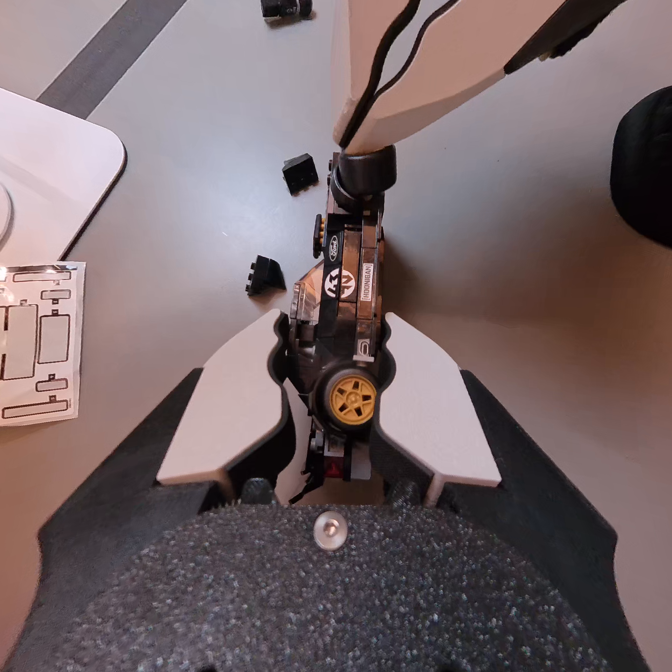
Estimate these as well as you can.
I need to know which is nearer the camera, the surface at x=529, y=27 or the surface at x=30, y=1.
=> surface at x=529, y=27
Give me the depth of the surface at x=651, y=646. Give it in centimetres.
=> 15.1
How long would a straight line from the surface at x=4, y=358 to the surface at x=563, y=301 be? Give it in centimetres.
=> 36.4
